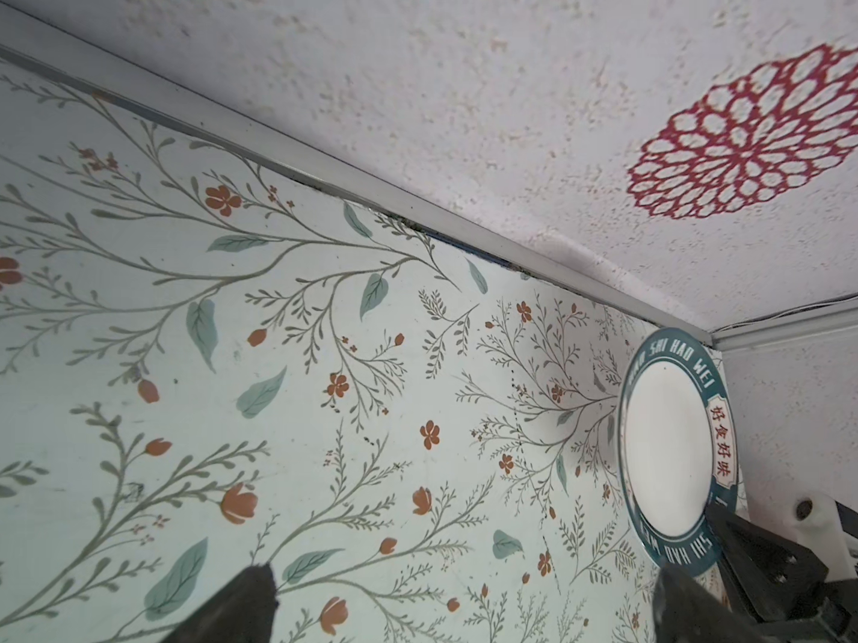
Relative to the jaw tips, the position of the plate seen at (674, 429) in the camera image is higher.
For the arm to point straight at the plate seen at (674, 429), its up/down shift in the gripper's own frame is 12.2 cm down.
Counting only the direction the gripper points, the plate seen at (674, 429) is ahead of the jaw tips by 22.3 cm.
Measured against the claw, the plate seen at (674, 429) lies right.
